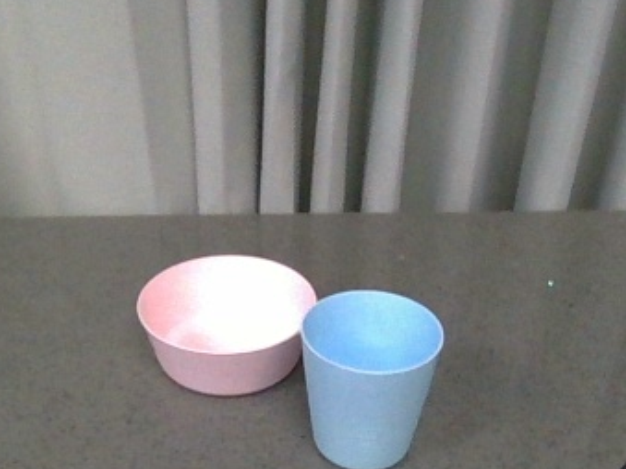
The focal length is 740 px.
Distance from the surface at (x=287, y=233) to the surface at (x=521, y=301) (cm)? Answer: 21.6 cm.
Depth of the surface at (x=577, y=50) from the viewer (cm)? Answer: 67.1 cm.
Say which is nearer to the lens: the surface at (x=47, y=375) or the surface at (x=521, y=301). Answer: The surface at (x=47, y=375).
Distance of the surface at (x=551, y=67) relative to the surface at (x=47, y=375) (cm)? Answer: 50.6 cm.
